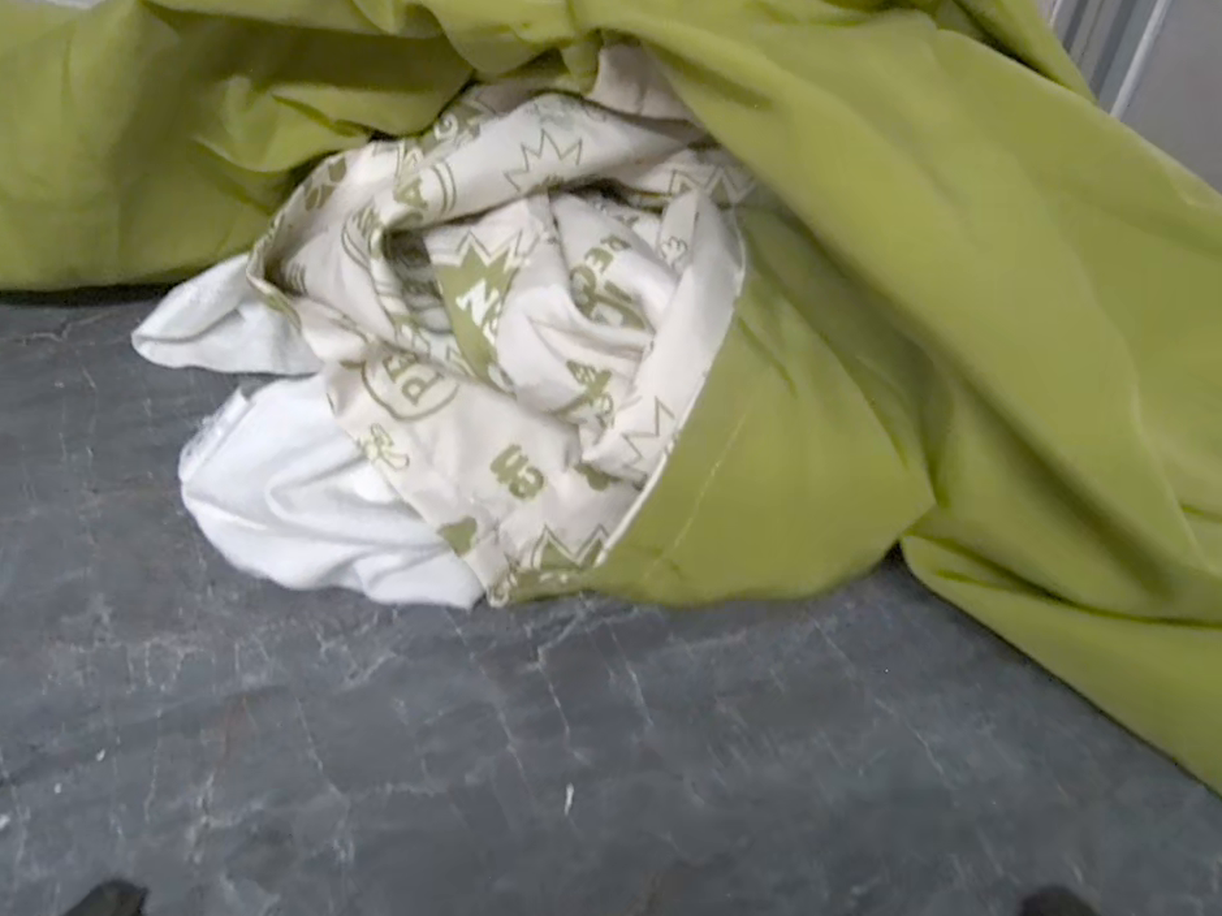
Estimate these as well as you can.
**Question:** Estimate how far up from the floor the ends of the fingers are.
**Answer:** The drop is 3.9 in.

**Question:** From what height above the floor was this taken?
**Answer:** It's 7.8 in up.

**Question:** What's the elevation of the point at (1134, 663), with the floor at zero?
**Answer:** It's 1.0 in up.

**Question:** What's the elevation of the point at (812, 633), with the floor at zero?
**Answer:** It's 0.0 in up.

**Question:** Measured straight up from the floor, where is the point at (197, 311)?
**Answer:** It's 0.7 in up.

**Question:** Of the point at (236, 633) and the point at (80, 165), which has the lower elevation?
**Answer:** It's the point at (236, 633).

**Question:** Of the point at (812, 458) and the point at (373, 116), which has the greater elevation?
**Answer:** The point at (373, 116) is higher.

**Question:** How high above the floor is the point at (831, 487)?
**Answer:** Its height is 1.9 in.

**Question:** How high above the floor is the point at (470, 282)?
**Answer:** Its height is 3.0 in.

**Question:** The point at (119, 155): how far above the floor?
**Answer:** It's 2.9 in up.

